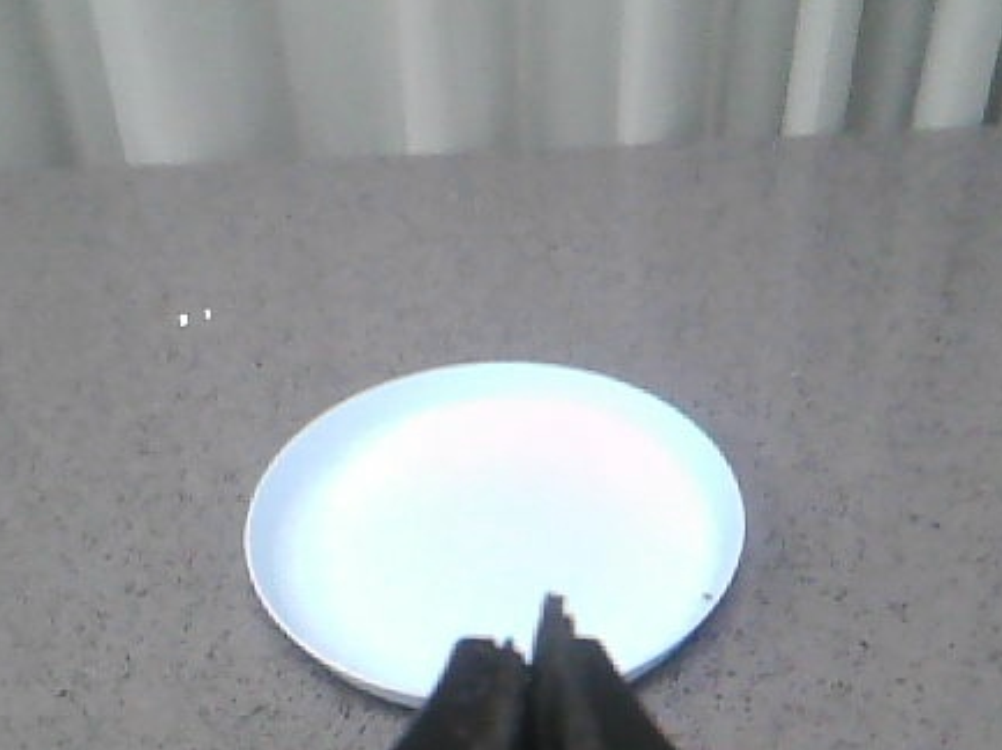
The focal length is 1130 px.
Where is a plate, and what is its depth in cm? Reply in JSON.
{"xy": [457, 494], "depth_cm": 45.9}
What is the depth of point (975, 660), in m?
0.384
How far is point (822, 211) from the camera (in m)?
0.632
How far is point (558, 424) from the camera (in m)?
0.483
